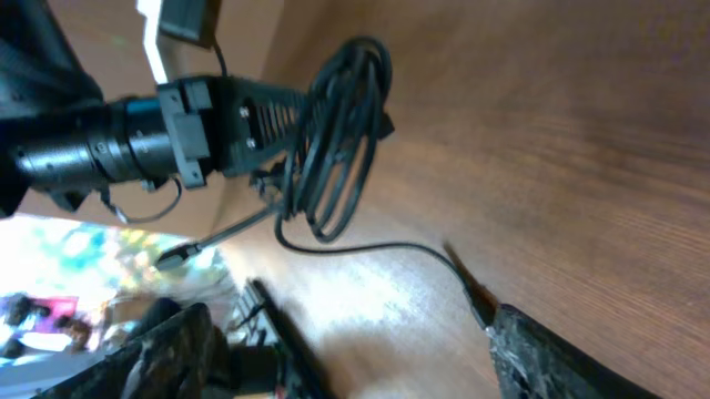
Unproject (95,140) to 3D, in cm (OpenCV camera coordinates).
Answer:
(-16.0, -3.6, 22.4)

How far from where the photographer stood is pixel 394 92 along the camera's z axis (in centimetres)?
45.4

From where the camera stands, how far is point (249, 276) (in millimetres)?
691

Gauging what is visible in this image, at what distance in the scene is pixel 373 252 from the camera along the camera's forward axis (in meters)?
0.422

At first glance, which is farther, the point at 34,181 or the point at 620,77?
the point at 620,77

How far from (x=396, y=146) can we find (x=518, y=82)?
15.2cm

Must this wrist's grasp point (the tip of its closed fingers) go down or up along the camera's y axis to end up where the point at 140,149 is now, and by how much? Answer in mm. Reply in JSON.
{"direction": "up", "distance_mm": 66}

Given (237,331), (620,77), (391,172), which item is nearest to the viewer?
(620,77)

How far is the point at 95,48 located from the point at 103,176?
2.198 ft

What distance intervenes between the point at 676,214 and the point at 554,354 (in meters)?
0.213

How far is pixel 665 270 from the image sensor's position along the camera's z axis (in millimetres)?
210

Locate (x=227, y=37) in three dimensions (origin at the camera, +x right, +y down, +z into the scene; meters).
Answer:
(-0.290, -0.377, 0.838)

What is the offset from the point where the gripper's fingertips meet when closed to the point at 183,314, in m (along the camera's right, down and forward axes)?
(-0.039, -0.008, -0.011)

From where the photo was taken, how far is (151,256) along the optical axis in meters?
2.460

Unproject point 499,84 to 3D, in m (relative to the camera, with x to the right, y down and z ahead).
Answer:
(0.136, -0.104, 0.330)

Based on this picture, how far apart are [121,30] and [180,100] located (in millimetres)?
712

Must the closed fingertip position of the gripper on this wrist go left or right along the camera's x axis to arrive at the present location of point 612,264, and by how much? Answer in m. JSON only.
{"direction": "right", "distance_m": 0.169}

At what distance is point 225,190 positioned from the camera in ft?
3.042

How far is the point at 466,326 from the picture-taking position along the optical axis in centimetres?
30.5

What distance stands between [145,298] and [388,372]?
2.546m

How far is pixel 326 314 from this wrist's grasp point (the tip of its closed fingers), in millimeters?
392

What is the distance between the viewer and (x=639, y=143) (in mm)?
234

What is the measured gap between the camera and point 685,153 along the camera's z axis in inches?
8.45

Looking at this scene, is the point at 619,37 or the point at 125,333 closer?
the point at 619,37

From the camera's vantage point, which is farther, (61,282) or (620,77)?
(61,282)

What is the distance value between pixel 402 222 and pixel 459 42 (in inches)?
7.93

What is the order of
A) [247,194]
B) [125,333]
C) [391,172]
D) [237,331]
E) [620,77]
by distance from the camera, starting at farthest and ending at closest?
1. [125,333]
2. [247,194]
3. [237,331]
4. [391,172]
5. [620,77]
